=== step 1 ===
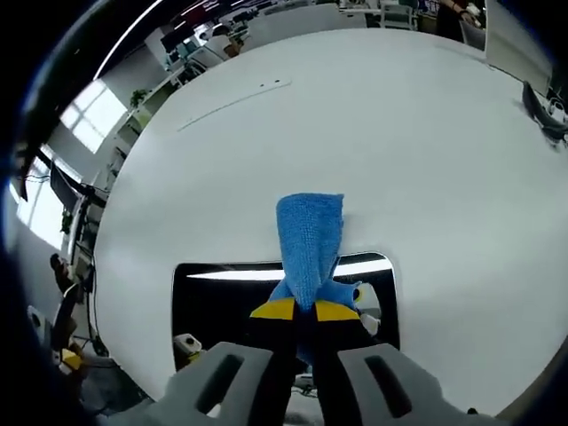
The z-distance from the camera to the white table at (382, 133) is 18.1 cm.
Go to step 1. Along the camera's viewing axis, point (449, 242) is 12.0 cm out.
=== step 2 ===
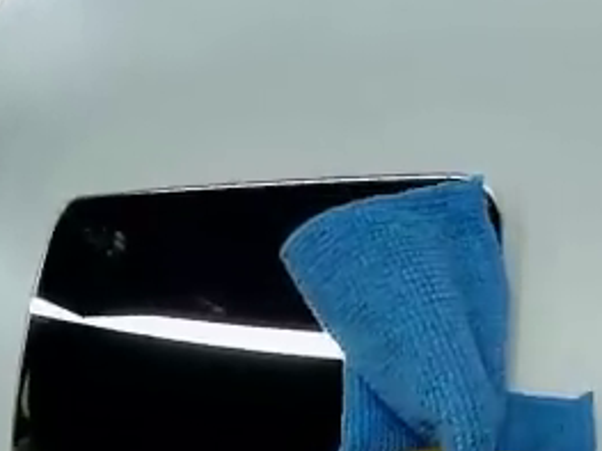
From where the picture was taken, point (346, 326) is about 11.8 cm away.
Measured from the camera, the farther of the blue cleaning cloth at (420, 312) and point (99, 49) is point (99, 49).
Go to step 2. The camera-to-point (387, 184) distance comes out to 16.6 cm.
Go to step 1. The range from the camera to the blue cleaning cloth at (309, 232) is 11.3 cm.
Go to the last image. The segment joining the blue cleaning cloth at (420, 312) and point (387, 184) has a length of 6.8 cm.
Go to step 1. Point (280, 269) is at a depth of 15.2 cm.
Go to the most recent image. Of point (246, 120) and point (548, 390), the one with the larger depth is point (246, 120).
